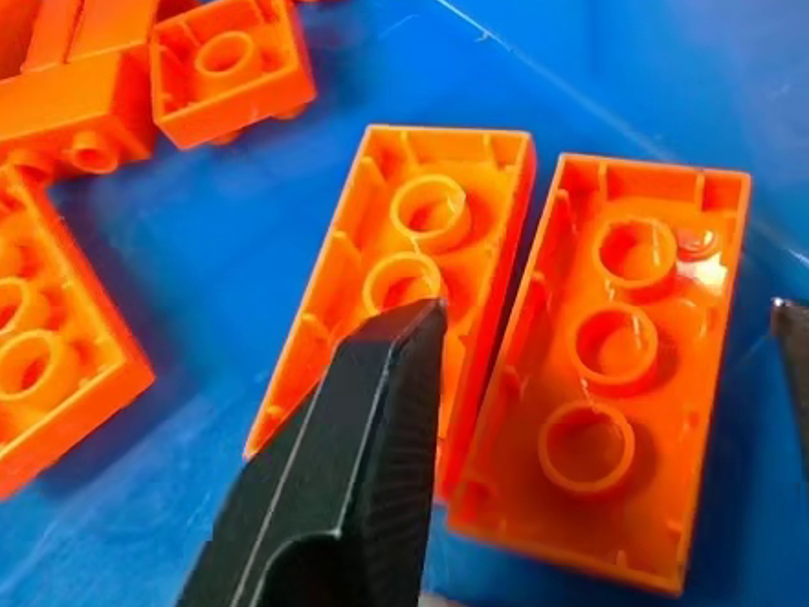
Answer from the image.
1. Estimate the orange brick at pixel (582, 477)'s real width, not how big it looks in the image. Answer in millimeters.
~30 mm.
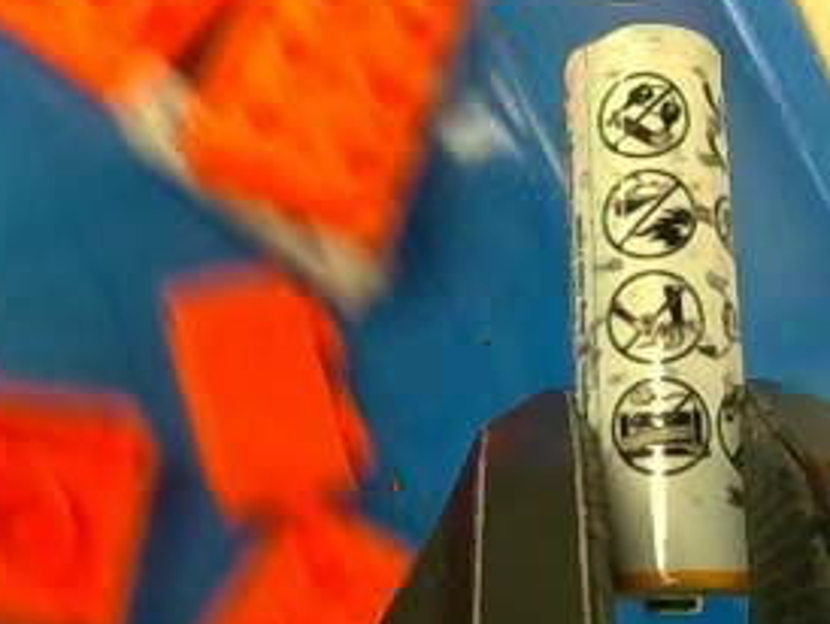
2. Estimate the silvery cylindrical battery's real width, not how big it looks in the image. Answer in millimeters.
~14 mm.
